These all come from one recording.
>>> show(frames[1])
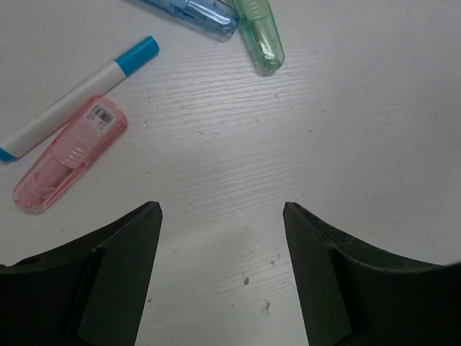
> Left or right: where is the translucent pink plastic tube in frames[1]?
left
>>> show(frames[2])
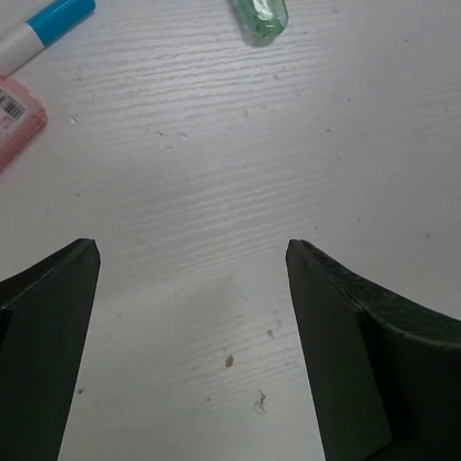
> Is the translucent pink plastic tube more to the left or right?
left
